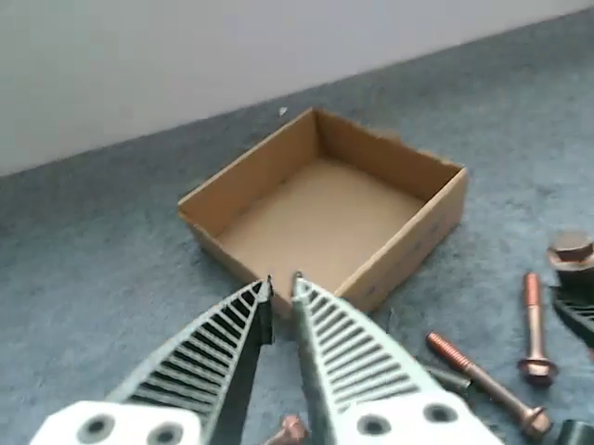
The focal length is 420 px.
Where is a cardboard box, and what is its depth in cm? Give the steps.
Location: (330, 199)
Edge pixels: (261, 142), (408, 275)
Span in pixels = √((408 - 261)² + (275 - 142)²) = 198 px
Actual span ≈ 15.8 cm
Depth = focal length × actual span / span in pixels = 420 × 15.8 / 198 = 33.5 cm
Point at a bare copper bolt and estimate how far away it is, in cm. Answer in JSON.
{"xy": [535, 422], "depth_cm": 21.3}
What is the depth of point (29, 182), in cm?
48.7
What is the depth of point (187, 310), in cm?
32.1
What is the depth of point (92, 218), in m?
0.419
